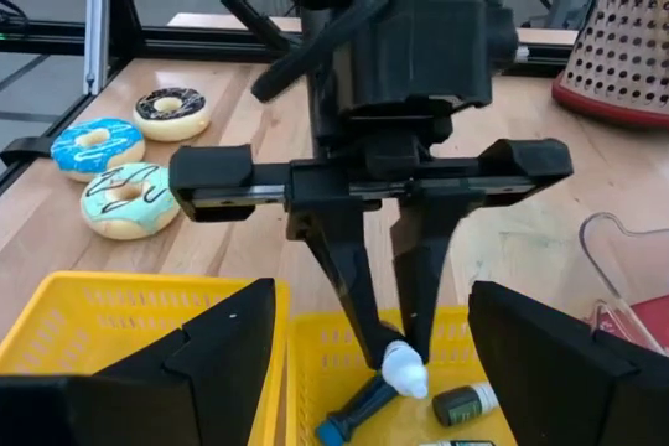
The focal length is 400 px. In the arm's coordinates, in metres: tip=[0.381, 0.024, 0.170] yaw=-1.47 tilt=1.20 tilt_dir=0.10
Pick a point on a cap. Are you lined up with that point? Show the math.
Cap: at (404, 369)
Spot straight below the gripper: below the image
Gap right in the image ≈ 0.018 m
Gap up in the image ≈ 0.013 m
Image right, in the arm's axes = (cos(yaw), sin(yaw)) = (cos(-1.47), sin(-1.47)) = (0.101, -0.995)
Image up, in the arm's axes = (-sin(yaw), cos(yaw)) = (0.995, 0.101)
Move = gap right × image right + gap up × image up = 0.018 × (0.101, -0.995) + 0.013 × (0.995, 0.101) = (0.015, -0.017) m
Target = tip + move = (0.381, 0.024) + (0.015, -0.017) = (0.396, 0.007) m
Distance to move = √(0.015² + (-0.017)²) = 0.023 m
Lined up (within 0.02 m)? 0.023 ≥ 0.02, so no
